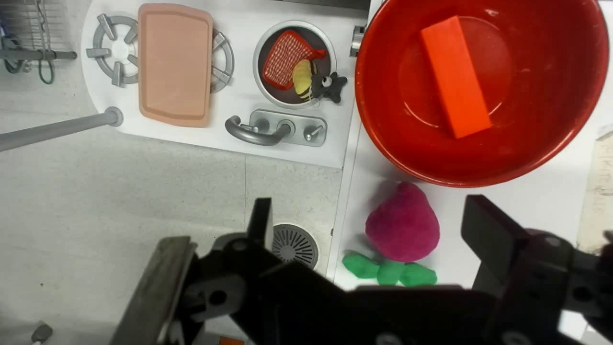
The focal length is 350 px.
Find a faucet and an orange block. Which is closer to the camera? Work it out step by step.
Faucet: at (261, 136), depth ≈ 56.8 cm
Orange block: at (457, 77), depth ≈ 27.2 cm
Depths: 27.2 < 56.8
Closer to the camera: orange block
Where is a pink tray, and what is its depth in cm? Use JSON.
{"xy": [175, 64], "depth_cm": 69.0}
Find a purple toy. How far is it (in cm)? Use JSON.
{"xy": [402, 223], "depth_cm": 29.1}
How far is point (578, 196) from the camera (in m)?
0.30
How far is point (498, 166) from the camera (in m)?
0.27
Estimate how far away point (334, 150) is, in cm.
70.9
